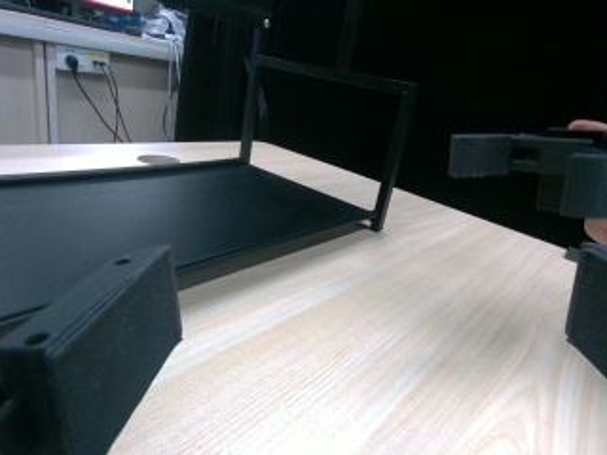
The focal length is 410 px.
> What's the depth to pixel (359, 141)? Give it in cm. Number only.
129.1
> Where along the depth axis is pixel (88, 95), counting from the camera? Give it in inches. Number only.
62.8
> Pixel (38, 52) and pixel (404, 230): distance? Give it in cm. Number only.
150.9
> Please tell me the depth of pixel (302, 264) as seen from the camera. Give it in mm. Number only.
338
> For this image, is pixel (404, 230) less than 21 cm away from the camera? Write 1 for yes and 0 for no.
0
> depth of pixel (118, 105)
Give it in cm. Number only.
169.5
